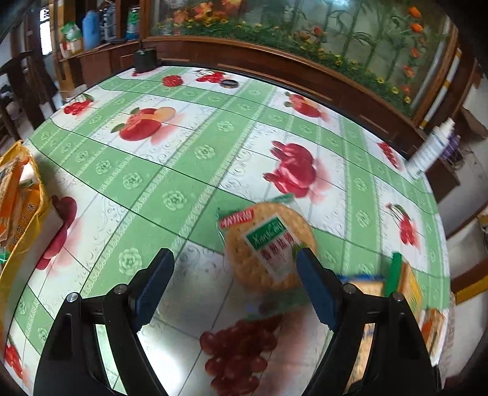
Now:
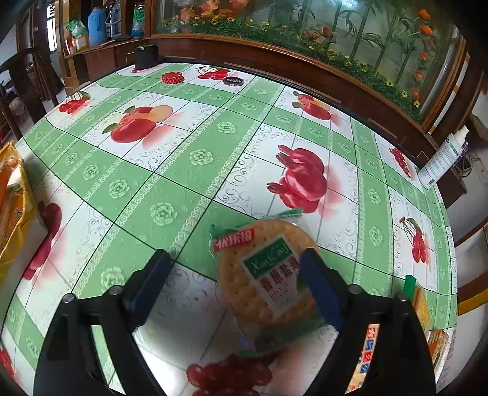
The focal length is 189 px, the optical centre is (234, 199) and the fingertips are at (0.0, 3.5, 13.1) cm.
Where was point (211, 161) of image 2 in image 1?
[213, 155]
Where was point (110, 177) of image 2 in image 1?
[122, 171]
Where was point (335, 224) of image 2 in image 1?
[324, 208]
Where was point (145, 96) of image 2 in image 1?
[147, 98]
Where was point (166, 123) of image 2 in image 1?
[170, 123]
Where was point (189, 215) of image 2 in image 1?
[197, 200]
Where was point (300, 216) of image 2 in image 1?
[293, 200]
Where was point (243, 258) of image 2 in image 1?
[245, 234]
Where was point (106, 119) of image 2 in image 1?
[113, 120]
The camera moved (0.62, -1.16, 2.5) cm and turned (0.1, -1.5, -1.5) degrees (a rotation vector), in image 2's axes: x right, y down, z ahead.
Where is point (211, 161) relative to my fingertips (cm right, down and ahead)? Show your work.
Match in image 1: (213, 155)
Lens distortion: small
Without the rotation = (213, 155) rotated by (-0.1, 1.5, 1.5) degrees = (219, 155)
Parallax in x = 219 - 211 = 8 px, too small to triangulate
Depth ≈ 17.6 cm
Right of the camera ≈ -2.2 cm
Down from the camera ≈ -3.7 cm
Offset = (right, down, depth) - fingertips = (-2.2, -3.7, 17.6) - (0.0, 3.5, 13.1) = (-2.2, -7.2, 4.5) cm
Would closing now pinch that exact spot? no
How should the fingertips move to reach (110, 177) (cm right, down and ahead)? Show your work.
Match in image 1: (122, 171)
Lens distortion: too large to triangulate
Depth ≈ 15.0 cm
Right of the camera ≈ -11.8 cm
Down from the camera ≈ -2.1 cm
Offset = (right, down, depth) - fingertips = (-11.8, -2.1, 15.0) - (0.0, 3.5, 13.1) = (-11.8, -5.6, 1.9) cm
Would closing now pinch that exact spot? no
